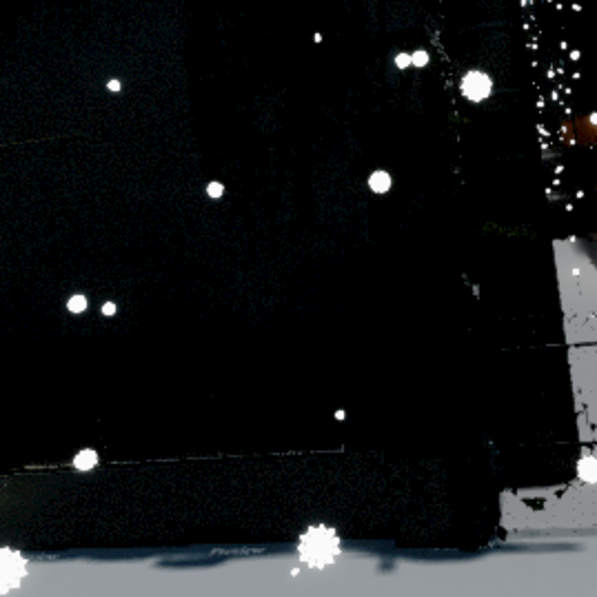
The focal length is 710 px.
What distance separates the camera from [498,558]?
7.77m

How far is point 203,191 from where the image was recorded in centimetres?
832

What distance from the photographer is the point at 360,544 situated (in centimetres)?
854

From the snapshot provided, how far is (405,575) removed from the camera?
7824mm

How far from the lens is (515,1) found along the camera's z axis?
26.1ft

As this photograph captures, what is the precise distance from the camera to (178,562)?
8.97m

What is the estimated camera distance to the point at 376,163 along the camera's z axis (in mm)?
7324

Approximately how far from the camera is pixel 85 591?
878 centimetres

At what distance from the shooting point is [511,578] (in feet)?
24.3
